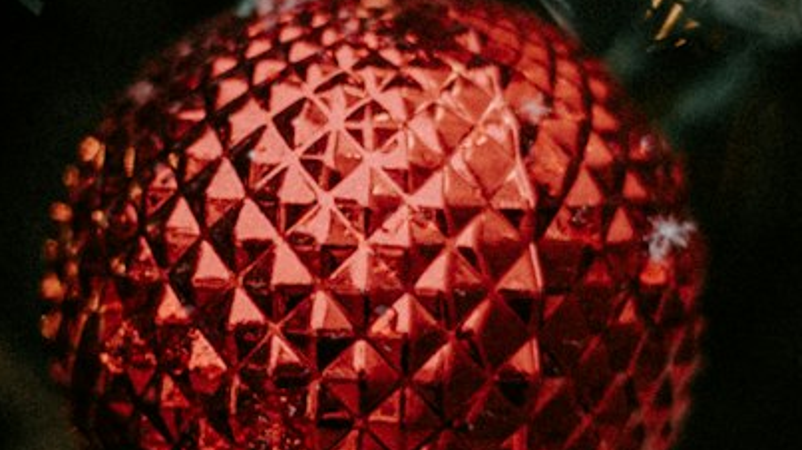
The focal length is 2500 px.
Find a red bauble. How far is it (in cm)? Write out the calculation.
Location: (379, 301)
Opposite edges: (74, 164), (671, 439)
Size in the image = sqrt((671 - 74)^2 + (439 - 164)^2) = 657 px
Physical size: about 5.6 cm
Distance = focal length * physical size / size in the image = 2500 * 5.6 / 657 = 21.3 cm
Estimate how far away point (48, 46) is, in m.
0.30
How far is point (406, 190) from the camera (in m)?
0.21
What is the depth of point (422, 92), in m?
0.21
